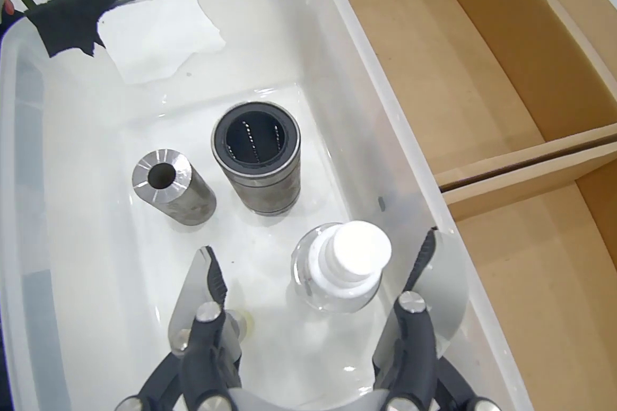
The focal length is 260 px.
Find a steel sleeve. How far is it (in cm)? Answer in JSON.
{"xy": [173, 188], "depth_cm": 15.7}
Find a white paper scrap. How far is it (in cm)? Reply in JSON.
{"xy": [158, 37], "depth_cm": 16.1}
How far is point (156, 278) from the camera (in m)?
0.193
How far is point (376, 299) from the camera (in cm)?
19.7
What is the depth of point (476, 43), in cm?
25.7
